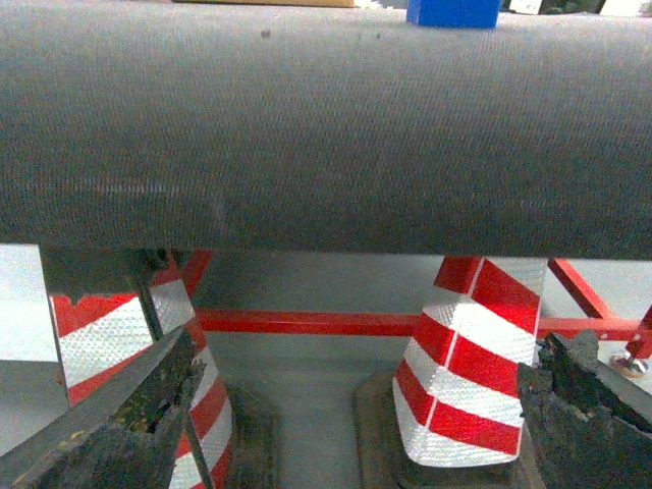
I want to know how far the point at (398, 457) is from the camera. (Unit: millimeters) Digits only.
788

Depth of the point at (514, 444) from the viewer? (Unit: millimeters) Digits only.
704

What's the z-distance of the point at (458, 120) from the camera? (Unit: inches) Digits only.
5.3

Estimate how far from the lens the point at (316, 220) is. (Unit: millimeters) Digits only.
143

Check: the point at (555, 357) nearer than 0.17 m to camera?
yes

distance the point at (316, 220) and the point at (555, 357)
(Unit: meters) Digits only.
0.083

